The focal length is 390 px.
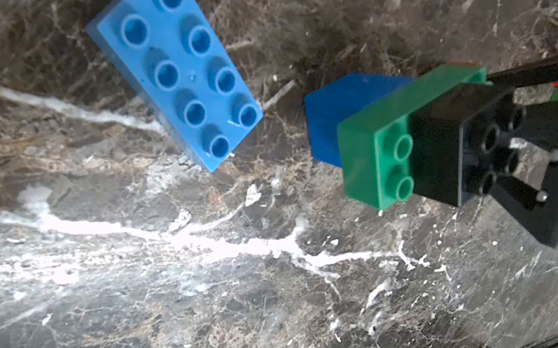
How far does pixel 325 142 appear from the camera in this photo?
0.195m

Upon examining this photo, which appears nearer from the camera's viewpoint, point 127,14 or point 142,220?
point 127,14

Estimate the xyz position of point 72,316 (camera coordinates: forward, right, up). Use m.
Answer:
(0.150, -0.088, -0.057)

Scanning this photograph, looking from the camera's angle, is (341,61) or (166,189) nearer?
(166,189)

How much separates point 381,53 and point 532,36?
14.9 cm

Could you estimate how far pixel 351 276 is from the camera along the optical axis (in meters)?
0.258

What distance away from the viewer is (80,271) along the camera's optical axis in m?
0.147

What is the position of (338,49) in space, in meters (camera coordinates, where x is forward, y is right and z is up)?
(0.202, 0.027, 0.056)

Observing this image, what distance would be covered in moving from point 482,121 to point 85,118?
0.139 meters

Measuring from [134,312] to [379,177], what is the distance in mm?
119

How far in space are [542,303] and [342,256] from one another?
14.30 inches

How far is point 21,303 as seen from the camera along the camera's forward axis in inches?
5.32

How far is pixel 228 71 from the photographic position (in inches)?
5.64

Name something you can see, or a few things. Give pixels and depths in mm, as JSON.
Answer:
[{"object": "flat blue plate", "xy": [178, 63], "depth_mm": 133}]

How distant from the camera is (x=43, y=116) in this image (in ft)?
0.416

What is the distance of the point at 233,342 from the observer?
0.210m

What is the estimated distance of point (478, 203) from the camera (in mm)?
330

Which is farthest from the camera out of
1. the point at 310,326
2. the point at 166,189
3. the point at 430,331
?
the point at 430,331
